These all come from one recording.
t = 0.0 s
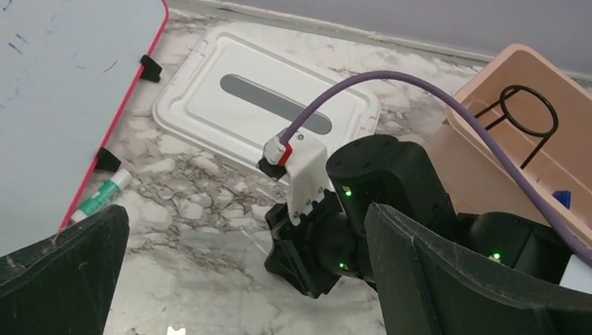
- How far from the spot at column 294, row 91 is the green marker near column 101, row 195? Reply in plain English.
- They're about 30.4 cm apart.
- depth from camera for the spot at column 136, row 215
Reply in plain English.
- Around 48.2 cm.
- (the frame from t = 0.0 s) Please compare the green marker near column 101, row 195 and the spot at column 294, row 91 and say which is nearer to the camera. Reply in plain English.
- Going with the green marker near column 101, row 195.
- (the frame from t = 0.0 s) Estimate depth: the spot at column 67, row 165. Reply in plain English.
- Its depth is about 44.5 cm.
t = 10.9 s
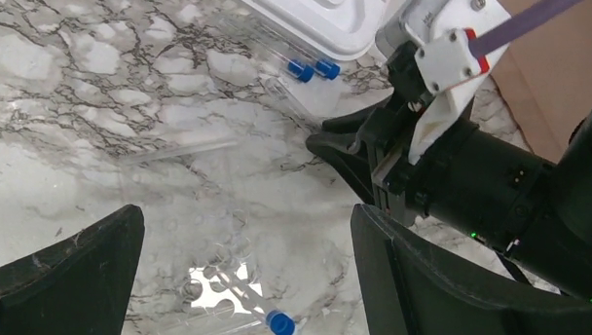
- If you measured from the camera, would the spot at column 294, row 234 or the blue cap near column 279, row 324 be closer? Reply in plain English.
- The blue cap near column 279, row 324, by the look of it.
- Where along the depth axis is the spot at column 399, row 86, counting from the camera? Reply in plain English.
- About 17.6 cm from the camera.
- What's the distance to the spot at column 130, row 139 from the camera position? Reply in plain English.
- Looks like 28.0 cm.
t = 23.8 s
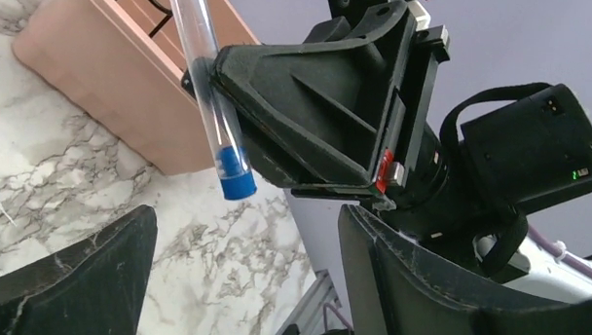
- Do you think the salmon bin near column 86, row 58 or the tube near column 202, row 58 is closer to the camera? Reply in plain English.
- Closer: the tube
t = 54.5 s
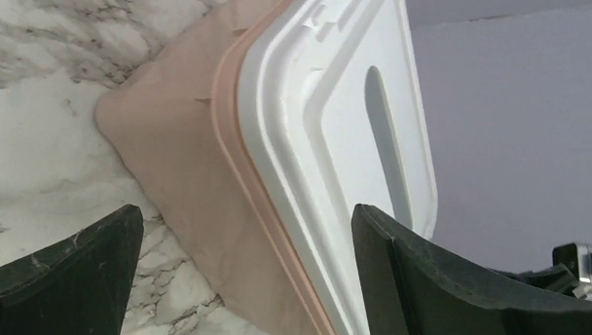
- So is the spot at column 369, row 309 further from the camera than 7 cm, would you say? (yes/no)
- Yes.
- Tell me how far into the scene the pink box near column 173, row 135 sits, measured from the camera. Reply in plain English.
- Around 22.4 cm.
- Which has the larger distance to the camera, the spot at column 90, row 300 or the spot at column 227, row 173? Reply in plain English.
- the spot at column 227, row 173
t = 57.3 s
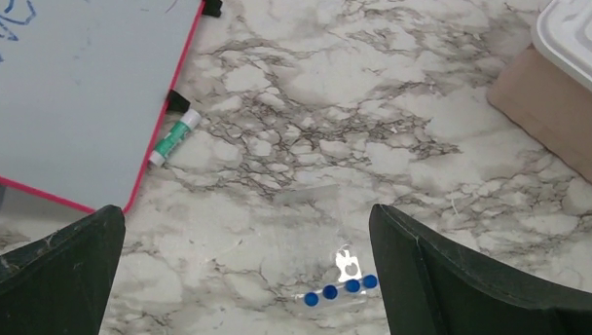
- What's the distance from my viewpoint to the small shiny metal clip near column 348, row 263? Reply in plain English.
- Looks like 48.9 cm.
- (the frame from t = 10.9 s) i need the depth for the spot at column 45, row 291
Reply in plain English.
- Around 7.7 cm.
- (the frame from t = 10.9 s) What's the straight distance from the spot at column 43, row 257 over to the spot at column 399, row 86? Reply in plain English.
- Estimated: 14.1 cm.
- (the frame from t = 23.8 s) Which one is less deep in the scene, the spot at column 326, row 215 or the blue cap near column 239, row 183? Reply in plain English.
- The blue cap near column 239, row 183 is closer.
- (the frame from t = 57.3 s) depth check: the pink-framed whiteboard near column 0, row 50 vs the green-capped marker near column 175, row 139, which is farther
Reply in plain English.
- The green-capped marker is farther.
